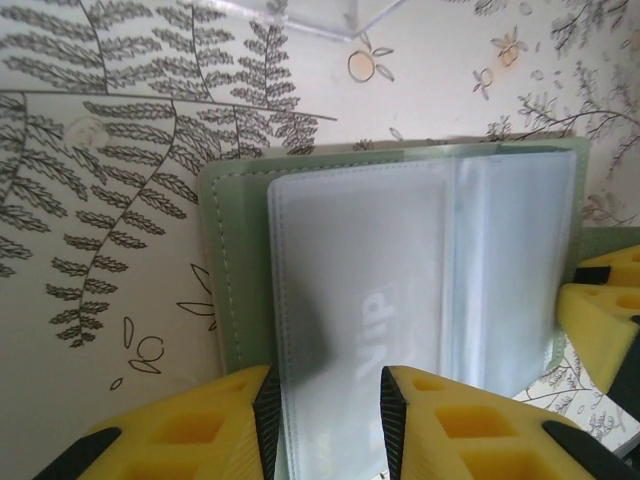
Prompt: Tell me if point (x=411, y=99) is nearer to the camera than 280 mm.
Response: Yes.

Prompt: I'd like the distance from the camera to point (x=590, y=255). [millimeters]
Response: 185 mm, roughly.

Prompt: What's the depth of point (x=97, y=207) in this frame in millimeters?
Response: 77 mm or so.

Prompt: Straight-line distance, point (x=619, y=103) to point (x=411, y=99) in millimeters?
Response: Around 132 mm, point to point.

Prompt: what depth is point (x=619, y=103) at
[millimeters]
Response: That's 180 mm.

Prompt: Distance of point (x=151, y=140) from the lens in millimeters?
Response: 80 mm.

